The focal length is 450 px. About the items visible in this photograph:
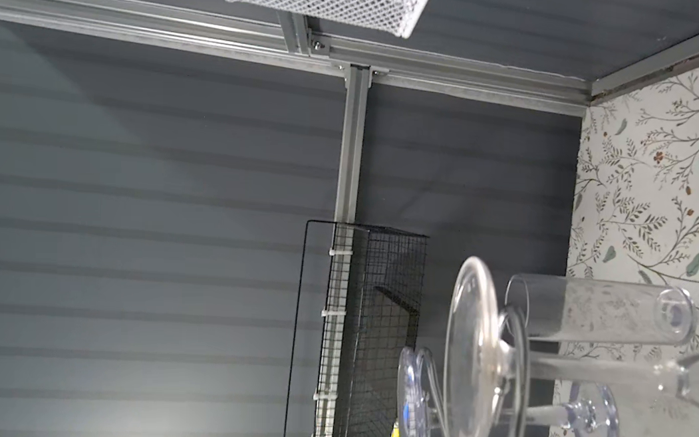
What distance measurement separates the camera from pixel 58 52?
712mm

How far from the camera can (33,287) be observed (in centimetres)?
72.1

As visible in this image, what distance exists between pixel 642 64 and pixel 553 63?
0.125 meters

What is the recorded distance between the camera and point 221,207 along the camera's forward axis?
28.54 inches

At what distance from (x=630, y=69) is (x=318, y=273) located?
55.0cm

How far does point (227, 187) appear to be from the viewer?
724mm

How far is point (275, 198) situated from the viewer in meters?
0.727

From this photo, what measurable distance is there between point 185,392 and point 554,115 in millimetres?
732

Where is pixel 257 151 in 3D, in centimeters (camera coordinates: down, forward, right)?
(-9.7, 72.4, -13.6)

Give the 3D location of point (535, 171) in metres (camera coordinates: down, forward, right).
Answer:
(-0.077, 0.735, 0.323)

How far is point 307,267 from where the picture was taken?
729mm

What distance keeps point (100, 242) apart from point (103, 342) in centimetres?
14.0

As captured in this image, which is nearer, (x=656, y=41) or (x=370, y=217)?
(x=656, y=41)

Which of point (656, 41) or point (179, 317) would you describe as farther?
point (179, 317)

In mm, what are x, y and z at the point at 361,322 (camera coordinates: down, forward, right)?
(153, 710, 23)

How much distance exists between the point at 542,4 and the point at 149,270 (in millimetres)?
641

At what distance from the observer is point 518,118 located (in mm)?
732

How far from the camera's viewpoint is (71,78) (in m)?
0.714

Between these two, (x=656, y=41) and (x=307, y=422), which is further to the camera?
(x=307, y=422)

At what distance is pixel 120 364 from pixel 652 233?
0.765 metres

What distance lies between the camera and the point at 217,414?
0.735 metres
